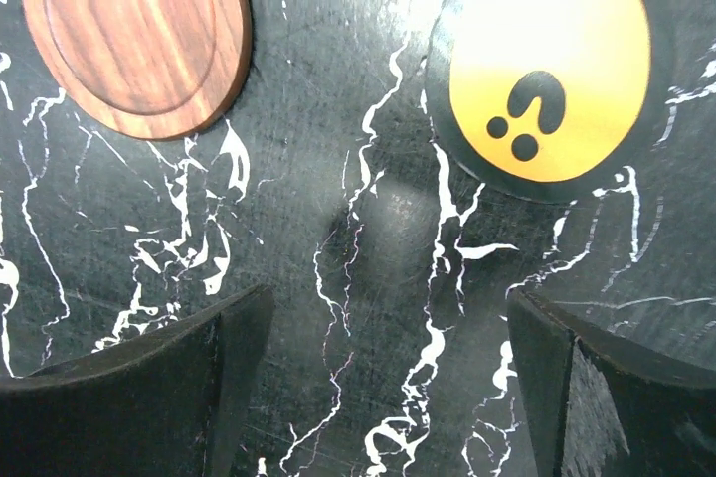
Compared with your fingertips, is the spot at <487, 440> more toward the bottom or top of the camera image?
bottom
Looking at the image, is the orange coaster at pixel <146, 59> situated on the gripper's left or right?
left
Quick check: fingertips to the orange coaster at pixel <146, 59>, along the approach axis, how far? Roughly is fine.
3 inches
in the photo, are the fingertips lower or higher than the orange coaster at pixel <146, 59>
lower
